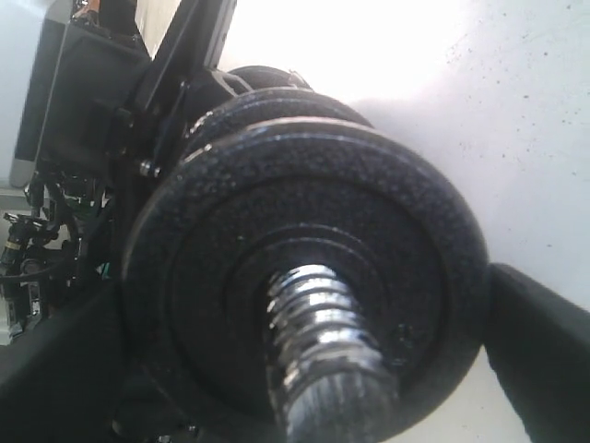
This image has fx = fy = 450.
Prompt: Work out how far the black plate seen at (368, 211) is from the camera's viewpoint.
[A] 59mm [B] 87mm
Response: B

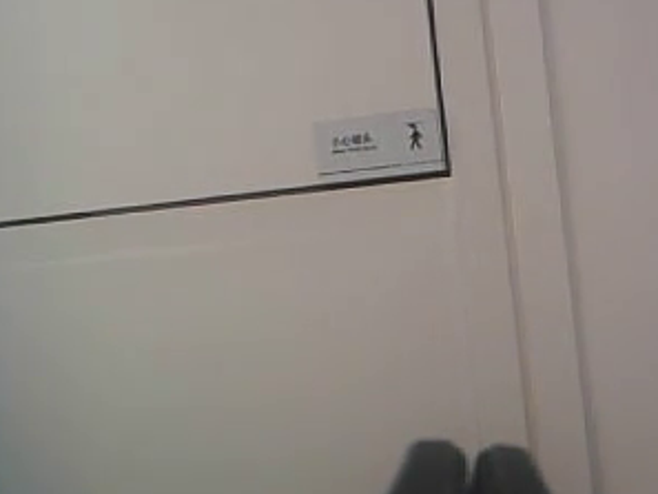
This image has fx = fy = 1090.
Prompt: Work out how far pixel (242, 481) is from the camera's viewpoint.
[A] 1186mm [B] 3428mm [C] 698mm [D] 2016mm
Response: A

